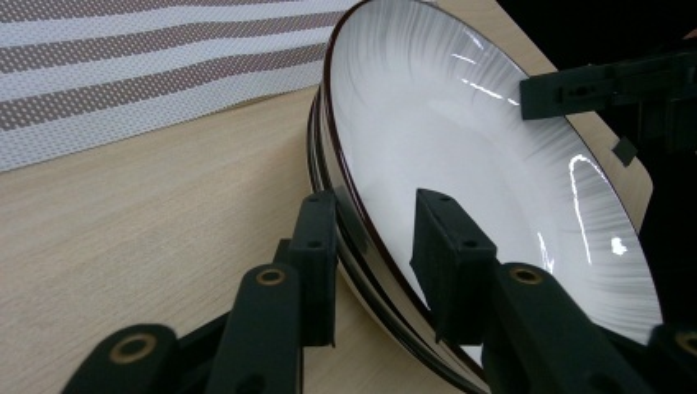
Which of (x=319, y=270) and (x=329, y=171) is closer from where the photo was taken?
(x=319, y=270)

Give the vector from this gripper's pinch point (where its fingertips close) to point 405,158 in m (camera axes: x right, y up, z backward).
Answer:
(0.018, 0.026, -0.065)

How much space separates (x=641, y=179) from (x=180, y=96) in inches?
16.28

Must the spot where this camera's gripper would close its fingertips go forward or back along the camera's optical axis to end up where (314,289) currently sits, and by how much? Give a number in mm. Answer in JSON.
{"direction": "back", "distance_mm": 41}

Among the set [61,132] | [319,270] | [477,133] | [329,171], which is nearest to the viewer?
[319,270]

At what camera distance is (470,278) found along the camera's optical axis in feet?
0.23

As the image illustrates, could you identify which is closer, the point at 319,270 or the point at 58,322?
the point at 319,270

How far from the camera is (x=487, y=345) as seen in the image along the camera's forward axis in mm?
71

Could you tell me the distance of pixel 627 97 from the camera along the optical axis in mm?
189

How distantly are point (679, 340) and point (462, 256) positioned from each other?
36 mm

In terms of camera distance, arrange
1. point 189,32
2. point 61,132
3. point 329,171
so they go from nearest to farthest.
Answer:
point 329,171 → point 61,132 → point 189,32

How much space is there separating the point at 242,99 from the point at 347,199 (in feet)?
0.32

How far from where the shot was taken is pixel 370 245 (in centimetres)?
8.6

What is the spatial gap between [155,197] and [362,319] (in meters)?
0.09

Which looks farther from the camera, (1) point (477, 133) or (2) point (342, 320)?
(1) point (477, 133)

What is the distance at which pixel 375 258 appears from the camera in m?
0.09

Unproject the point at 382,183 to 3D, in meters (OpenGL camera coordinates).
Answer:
(0.016, 0.006, -0.164)

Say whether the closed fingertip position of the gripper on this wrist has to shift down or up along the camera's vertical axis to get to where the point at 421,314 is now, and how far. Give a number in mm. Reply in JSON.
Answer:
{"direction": "down", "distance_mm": 20}

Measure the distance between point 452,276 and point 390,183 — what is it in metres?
0.10

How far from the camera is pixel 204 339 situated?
62 millimetres

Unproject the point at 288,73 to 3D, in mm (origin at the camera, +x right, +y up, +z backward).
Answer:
(-30, 64, -186)

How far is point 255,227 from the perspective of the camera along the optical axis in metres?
0.14

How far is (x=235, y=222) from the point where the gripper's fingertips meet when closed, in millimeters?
60

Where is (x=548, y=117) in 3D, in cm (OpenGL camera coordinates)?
(11.7, 4.6, -20.5)

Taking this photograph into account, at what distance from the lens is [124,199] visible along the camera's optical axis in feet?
0.40

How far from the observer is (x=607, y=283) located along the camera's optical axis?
0.17 m

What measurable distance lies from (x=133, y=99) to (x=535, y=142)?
8.04 inches
